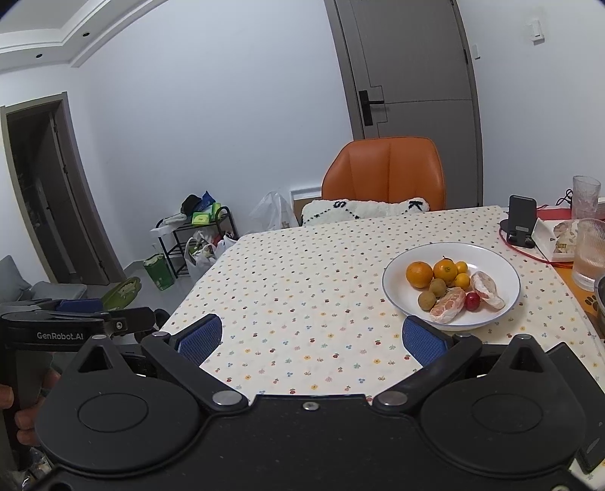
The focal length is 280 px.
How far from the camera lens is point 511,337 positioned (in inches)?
11.15

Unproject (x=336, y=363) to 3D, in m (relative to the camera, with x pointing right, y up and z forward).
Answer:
(0.032, -0.142, 0.330)

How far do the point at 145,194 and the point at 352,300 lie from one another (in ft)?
7.951

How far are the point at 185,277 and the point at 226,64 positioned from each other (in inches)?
69.40

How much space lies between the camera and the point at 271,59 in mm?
1577

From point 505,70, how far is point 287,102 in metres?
1.380

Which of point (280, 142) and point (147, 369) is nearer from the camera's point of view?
point (147, 369)

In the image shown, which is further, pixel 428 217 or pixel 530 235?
pixel 428 217

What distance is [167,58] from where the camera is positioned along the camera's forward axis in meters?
1.607

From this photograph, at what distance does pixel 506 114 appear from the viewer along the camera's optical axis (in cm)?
114.2

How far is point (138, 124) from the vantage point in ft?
6.221

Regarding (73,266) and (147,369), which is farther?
(73,266)

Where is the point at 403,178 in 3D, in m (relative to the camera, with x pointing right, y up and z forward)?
(0.328, 0.251, 0.941)

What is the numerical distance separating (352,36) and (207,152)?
1.334 metres

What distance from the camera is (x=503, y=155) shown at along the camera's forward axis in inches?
51.12

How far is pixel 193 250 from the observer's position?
6.375 feet

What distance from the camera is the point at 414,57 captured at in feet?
4.665
